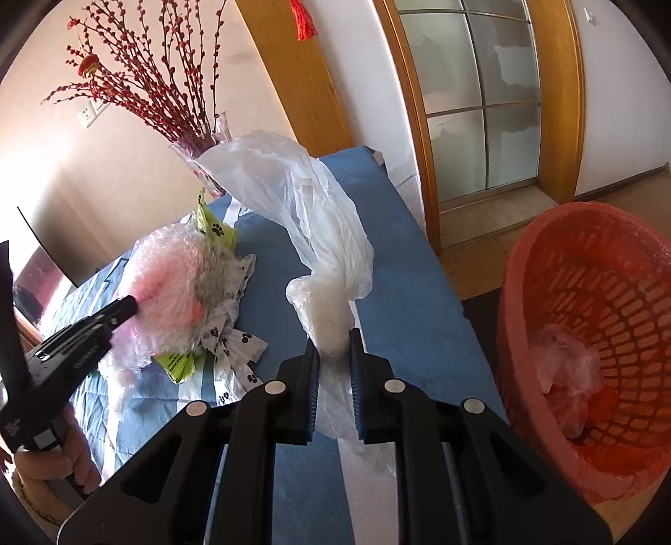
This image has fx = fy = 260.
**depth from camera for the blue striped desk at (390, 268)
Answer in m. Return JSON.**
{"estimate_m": 0.198}

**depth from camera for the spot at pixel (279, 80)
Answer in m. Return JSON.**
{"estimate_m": 0.575}

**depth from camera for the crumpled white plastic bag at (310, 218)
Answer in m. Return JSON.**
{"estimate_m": 0.117}

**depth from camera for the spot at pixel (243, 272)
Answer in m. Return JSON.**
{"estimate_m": 0.239}

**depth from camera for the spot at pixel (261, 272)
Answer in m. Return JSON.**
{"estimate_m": 0.244}

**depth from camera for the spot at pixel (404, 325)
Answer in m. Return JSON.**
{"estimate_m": 0.162}

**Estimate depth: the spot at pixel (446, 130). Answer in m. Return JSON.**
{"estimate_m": 1.020}

